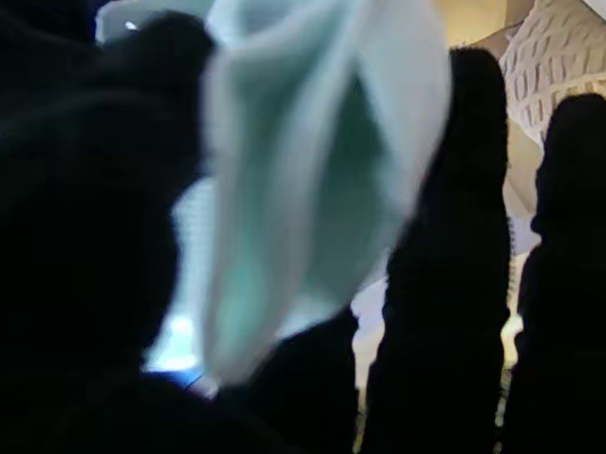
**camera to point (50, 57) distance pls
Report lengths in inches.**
4.5 inches.

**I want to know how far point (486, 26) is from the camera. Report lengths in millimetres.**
672 millimetres.

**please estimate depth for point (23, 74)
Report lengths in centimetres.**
11.3 centimetres.

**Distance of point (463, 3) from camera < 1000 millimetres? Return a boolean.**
True

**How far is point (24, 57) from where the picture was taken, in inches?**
4.5 inches.

